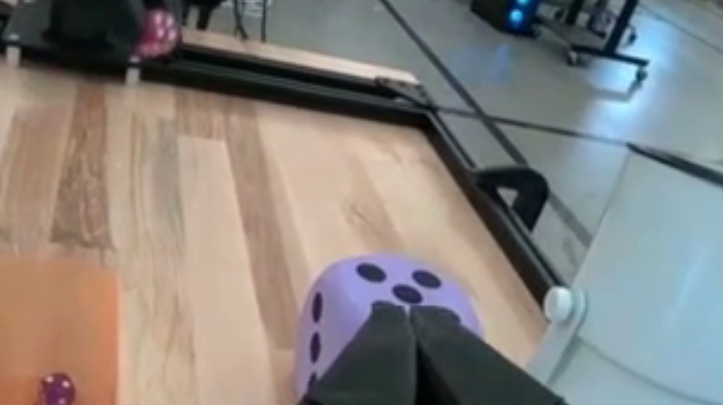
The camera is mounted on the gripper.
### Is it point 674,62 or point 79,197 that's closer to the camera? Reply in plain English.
Between point 674,62 and point 79,197, the one more in the foreground is point 79,197.

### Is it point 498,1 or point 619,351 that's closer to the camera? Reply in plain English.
Between point 498,1 and point 619,351, the one more in the foreground is point 619,351.

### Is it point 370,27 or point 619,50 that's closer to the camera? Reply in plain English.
Between point 370,27 and point 619,50, the one more in the foreground is point 370,27.

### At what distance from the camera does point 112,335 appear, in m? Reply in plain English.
The estimated depth of point 112,335 from the camera is 0.4m.

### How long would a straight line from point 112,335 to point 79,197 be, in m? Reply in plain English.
The distance separating point 112,335 and point 79,197 is roughly 0.2m.

